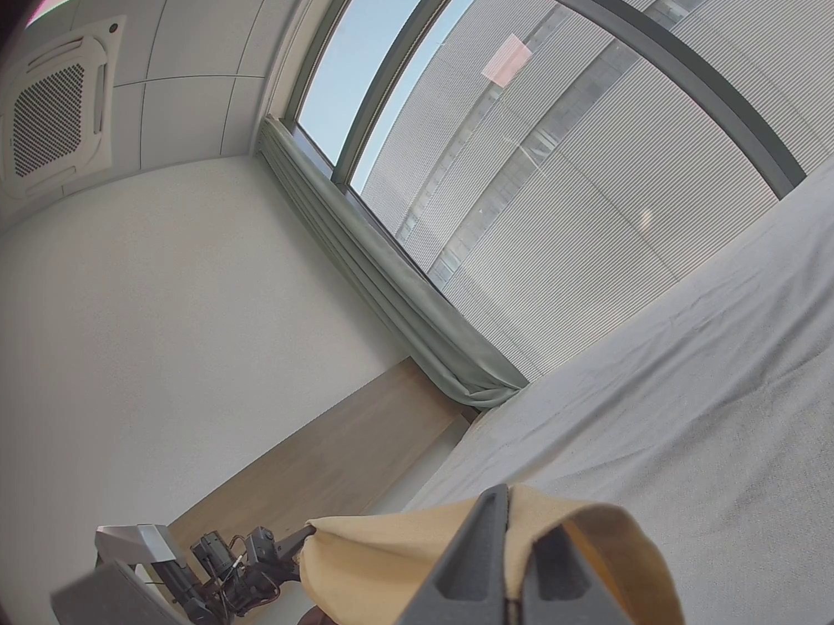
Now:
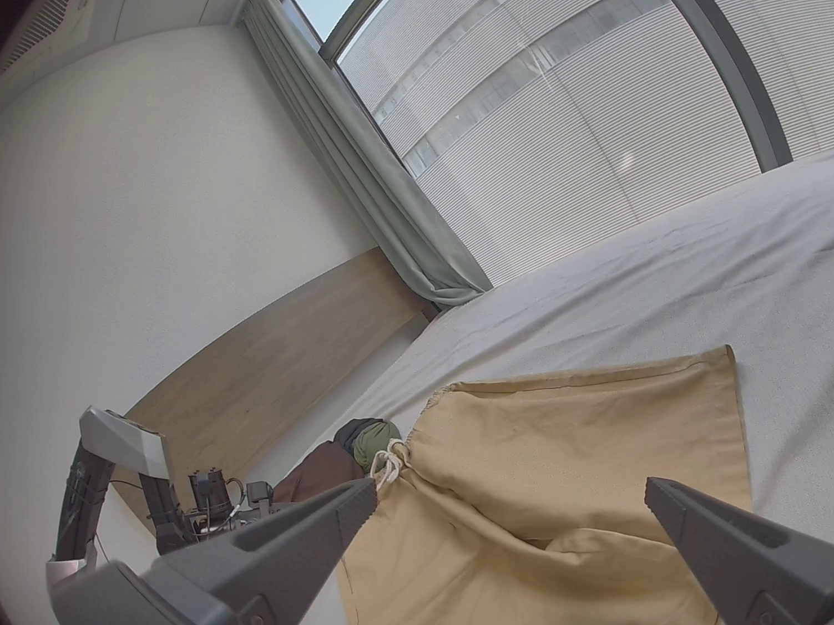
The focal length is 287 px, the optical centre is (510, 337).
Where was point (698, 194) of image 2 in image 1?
[720, 242]
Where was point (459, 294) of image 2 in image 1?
[495, 395]
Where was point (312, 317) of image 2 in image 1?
[349, 434]
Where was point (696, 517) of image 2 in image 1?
on the gripper
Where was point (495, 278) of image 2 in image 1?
[530, 372]
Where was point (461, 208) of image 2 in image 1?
[485, 308]
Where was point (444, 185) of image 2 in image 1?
[465, 288]
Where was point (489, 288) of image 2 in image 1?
[524, 384]
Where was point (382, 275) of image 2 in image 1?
[417, 385]
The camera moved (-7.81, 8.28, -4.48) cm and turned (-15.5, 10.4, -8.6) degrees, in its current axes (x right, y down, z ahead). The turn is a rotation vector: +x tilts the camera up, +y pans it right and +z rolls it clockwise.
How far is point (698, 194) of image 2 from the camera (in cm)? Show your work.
In image 1: (720, 242)
Lens distortion: too large to triangulate
Estimated depth ≈ 91.3 cm
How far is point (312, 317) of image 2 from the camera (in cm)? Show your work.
In image 1: (349, 434)
Lens distortion: too large to triangulate
Estimated depth ≈ 98.2 cm
